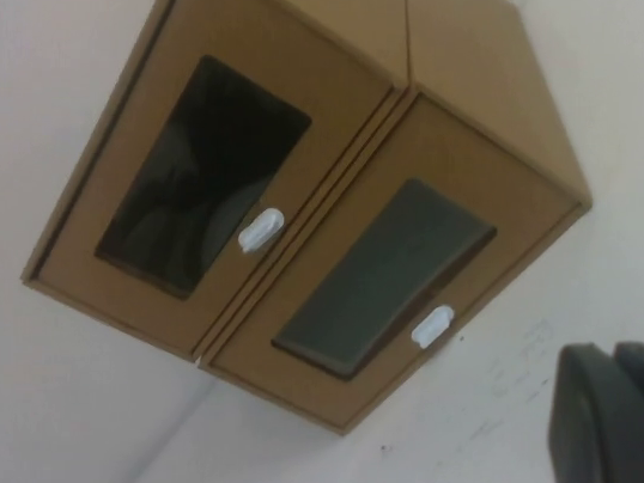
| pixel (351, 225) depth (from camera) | 48 cm |
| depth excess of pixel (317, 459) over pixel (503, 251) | 16 cm |
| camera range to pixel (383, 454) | 55 cm |
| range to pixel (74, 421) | 108 cm |
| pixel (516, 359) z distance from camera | 46 cm |
